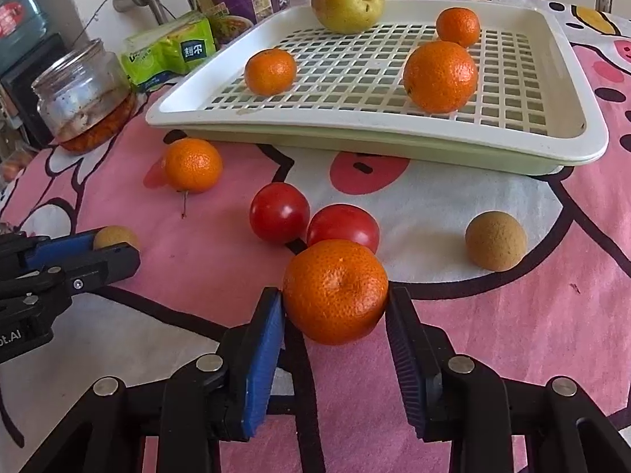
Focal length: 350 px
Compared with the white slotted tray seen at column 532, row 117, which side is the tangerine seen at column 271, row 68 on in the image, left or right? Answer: left
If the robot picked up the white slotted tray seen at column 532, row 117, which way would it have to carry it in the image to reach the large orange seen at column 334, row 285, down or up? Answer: down
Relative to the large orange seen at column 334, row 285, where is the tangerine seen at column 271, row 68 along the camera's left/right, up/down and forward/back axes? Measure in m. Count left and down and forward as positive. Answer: [0.045, -0.128, 0.131]
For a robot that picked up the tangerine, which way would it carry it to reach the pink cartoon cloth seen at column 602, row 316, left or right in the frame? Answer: right
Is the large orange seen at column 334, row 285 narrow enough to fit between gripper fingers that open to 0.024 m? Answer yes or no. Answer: no
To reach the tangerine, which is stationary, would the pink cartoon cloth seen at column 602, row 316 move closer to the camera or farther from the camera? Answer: farther
